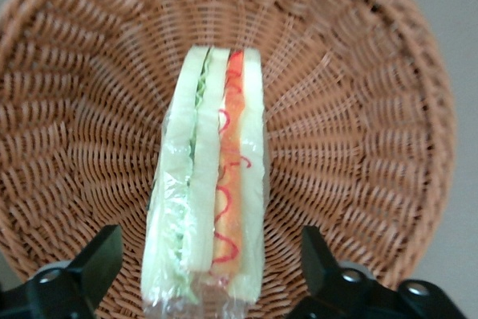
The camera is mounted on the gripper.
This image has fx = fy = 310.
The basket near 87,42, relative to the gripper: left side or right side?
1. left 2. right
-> 1
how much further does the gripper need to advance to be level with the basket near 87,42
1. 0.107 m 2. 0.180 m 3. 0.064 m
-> 3
